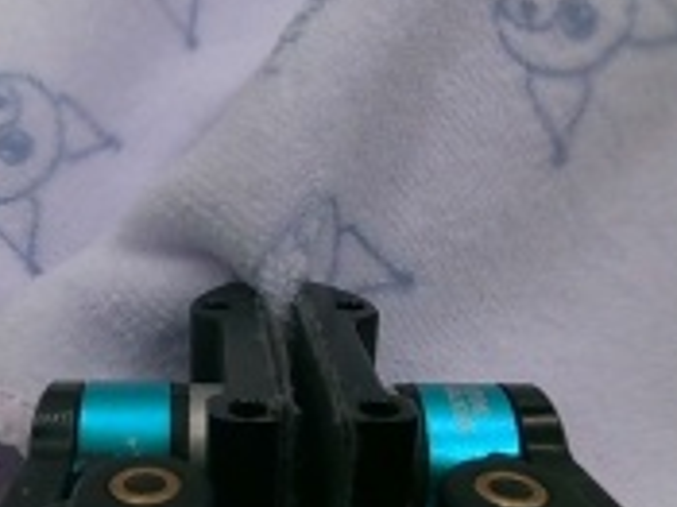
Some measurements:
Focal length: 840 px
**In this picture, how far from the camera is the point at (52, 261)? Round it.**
11 cm

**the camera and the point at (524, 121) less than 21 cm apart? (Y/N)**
Y

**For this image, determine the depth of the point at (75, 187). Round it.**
12 cm

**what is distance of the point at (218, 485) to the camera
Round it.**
8 cm

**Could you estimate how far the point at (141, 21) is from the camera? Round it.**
14 cm

